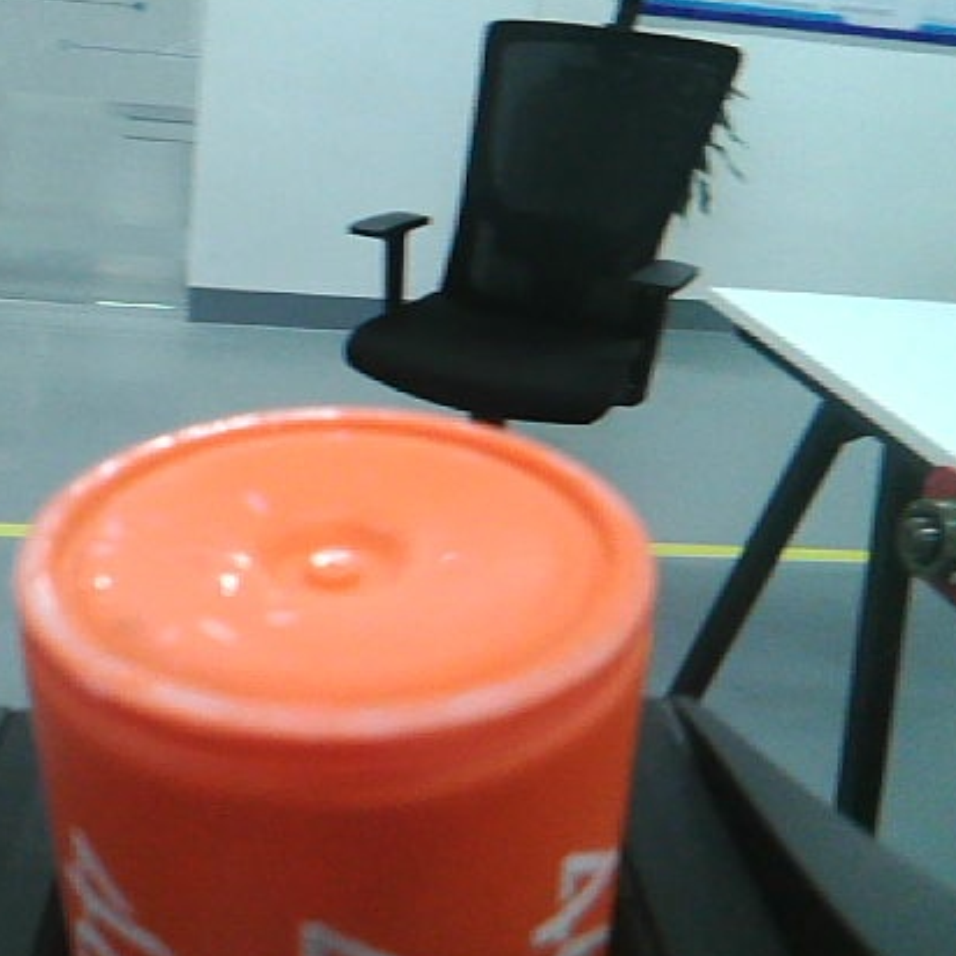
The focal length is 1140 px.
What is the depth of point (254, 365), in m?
3.274
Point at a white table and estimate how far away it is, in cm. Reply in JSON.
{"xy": [906, 339], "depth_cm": 140.1}
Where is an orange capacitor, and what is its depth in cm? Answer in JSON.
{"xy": [337, 690], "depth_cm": 7.1}
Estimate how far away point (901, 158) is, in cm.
370.8
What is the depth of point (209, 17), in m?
3.251
